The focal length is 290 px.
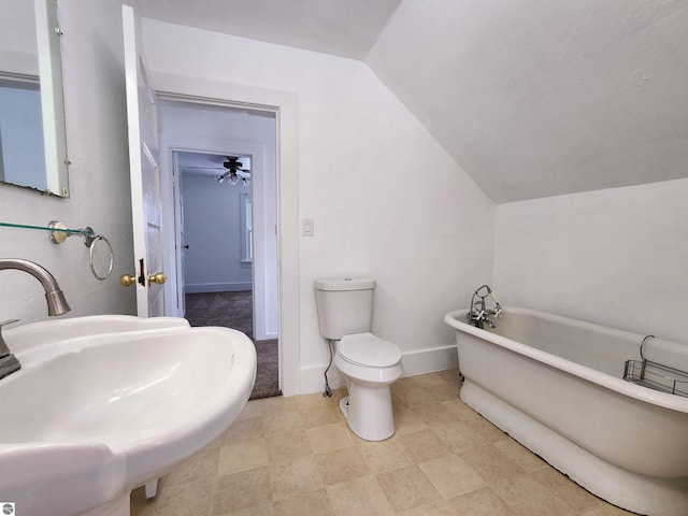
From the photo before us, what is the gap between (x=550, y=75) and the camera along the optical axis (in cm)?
134

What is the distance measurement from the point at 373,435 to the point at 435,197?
1.61m

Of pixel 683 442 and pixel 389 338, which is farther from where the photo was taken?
pixel 389 338

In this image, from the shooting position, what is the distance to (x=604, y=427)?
3.60 ft

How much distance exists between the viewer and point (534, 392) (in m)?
1.35

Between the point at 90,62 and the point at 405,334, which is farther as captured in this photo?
the point at 405,334

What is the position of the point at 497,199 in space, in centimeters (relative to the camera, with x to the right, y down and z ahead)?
(121, -46, 229)

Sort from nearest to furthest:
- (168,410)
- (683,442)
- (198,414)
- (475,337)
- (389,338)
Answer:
(198,414) → (168,410) → (683,442) → (475,337) → (389,338)

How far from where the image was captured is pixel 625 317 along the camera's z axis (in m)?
1.59

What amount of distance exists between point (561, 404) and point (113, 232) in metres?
2.07

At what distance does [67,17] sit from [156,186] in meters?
0.84

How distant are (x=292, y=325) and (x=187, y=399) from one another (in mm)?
1182

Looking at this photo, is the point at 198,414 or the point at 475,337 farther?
the point at 475,337

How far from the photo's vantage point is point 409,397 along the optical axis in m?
1.88

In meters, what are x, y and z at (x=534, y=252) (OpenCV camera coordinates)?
(1.36, -0.04, 2.06)

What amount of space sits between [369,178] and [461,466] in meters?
1.66

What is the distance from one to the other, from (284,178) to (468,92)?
46.4 inches

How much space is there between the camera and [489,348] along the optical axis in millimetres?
1559

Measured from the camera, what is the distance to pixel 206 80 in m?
1.64

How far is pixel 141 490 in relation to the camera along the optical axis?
119 cm

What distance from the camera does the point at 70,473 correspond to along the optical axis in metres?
0.31

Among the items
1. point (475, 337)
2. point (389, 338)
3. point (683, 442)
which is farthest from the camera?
point (389, 338)

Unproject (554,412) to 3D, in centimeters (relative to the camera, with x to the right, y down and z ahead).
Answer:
(92, 68, 127)
